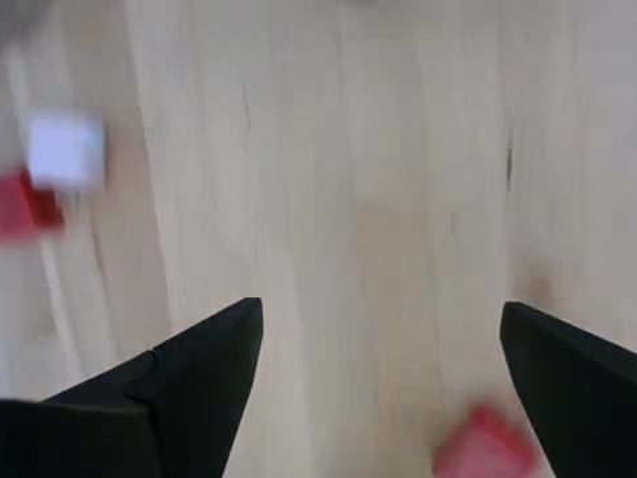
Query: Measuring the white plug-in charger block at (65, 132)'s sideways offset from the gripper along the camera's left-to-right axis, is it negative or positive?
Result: Negative
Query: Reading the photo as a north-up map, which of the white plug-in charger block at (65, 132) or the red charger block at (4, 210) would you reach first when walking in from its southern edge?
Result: The red charger block
